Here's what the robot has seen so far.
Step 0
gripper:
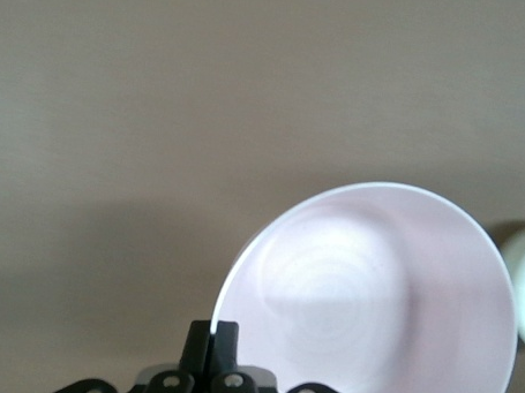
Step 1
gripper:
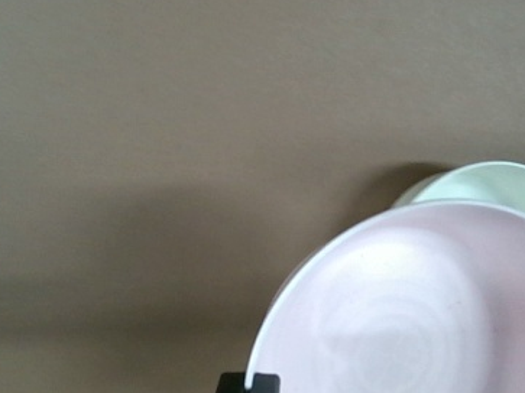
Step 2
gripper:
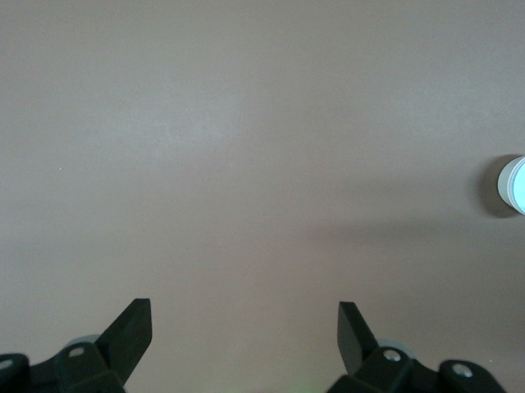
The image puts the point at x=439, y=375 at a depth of 10.1 cm.
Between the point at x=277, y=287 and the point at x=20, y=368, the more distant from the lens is the point at x=277, y=287.
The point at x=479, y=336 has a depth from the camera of 62.8 cm.
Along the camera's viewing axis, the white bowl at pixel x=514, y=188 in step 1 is 30.9 cm out.
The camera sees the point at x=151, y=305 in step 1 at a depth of 31.3 cm.
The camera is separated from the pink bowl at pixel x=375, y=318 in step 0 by 21.1 cm.
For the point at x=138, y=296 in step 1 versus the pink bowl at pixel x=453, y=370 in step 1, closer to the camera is the pink bowl at pixel x=453, y=370 in step 1.
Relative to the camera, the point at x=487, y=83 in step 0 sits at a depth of 37.3 cm.
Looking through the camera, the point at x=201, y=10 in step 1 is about 29.4 cm away.
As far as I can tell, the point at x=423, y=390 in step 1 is 20.3 cm from the camera.
